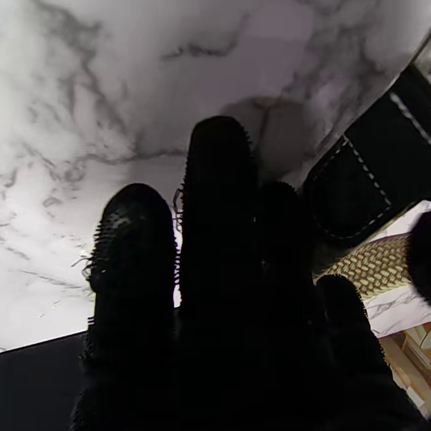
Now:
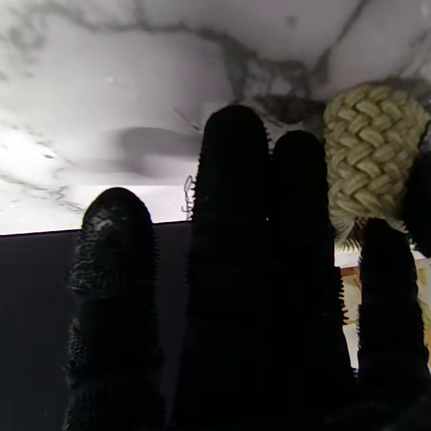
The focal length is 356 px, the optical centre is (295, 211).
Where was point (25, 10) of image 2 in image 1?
[74, 160]
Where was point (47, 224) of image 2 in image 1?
[79, 323]
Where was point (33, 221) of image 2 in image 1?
[68, 322]
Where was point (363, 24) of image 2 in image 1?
[270, 128]
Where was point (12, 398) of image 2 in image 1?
out of view
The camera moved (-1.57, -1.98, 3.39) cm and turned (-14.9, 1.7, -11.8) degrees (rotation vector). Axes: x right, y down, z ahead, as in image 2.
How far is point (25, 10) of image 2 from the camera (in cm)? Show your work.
In image 1: (74, 160)
Lens distortion: small
Corrected for the turn = (74, 160) rotated by (14.9, -1.7, 11.8) degrees = (64, 5)
Shift in x = 64 - 25 = 39 px
Pixels from centre = 64 - 295 = -231 px
Depth = (focal length * move right - pixels from centre * move ahead) / shift = (356 * (-1.57) - (-231) * 3.39) / 39 = (-558.92 - (-783.09)) / 39 = 224.17 / 39 = 5.7 cm
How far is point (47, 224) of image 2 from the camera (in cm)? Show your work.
In image 1: (79, 323)
Lens distortion: small
Corrected for the turn = (79, 323) rotated by (14.9, -1.7, 11.8) degrees = (62, 182)
Shift in y = 182 - 224 = -42 px
Pixels from centre = 182 - 211 = -29 px
Depth = (focal length * move down - pixels from centre * move ahead) / shift = (356 * (-1.98) - (-29) * 3.39) / (-42) = (-704.88 - (-98.31)) / (-42) = -606.57 / (-42) = 14.4 cm
